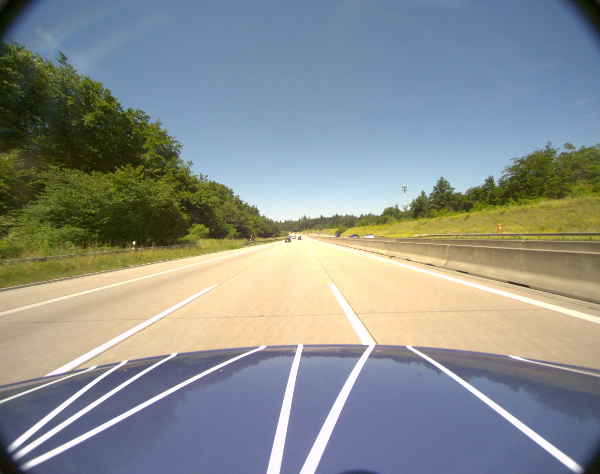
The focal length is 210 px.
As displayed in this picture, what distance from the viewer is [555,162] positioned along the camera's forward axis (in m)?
49.8

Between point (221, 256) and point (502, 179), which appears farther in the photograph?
point (502, 179)

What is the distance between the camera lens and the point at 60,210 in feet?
43.9

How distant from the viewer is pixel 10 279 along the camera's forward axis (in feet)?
26.4

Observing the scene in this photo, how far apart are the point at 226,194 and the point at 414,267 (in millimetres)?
71863

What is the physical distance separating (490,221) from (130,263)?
50.4 m

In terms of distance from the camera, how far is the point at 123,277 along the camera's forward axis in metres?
9.92

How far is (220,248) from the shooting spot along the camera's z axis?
27.8 m

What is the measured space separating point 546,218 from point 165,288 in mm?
43355

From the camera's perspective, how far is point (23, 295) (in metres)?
6.90

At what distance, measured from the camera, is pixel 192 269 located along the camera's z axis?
11710 mm

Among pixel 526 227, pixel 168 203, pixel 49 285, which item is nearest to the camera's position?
pixel 49 285

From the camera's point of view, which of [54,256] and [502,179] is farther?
[502,179]

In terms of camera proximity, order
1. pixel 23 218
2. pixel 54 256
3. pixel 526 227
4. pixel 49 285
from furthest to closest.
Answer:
pixel 526 227 → pixel 23 218 → pixel 54 256 → pixel 49 285

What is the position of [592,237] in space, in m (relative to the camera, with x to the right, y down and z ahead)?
(25.08, -0.15, 18.17)

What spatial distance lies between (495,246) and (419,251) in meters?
3.20

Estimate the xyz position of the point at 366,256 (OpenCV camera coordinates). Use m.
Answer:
(4.98, 1.26, 16.01)

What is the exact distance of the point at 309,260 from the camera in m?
14.8

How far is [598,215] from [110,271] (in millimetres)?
44807

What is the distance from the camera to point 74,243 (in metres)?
13.9

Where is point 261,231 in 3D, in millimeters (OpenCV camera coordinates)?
(-13895, -2683, 73268)

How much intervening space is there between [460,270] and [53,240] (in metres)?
21.7
